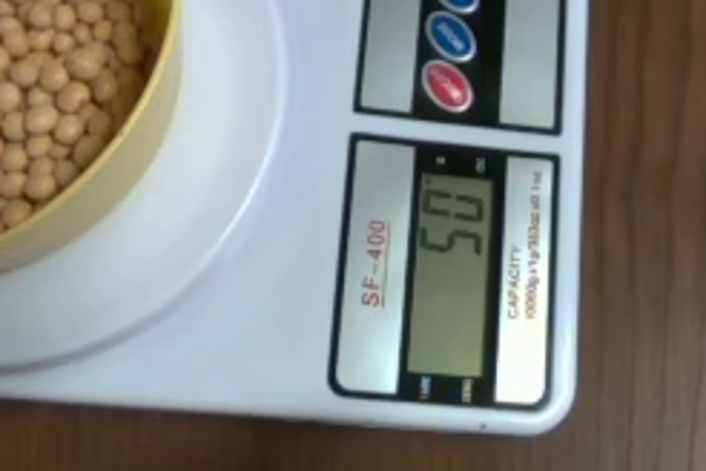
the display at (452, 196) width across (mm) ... 18
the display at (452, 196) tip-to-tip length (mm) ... 51
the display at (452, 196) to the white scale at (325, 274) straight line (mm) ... 39
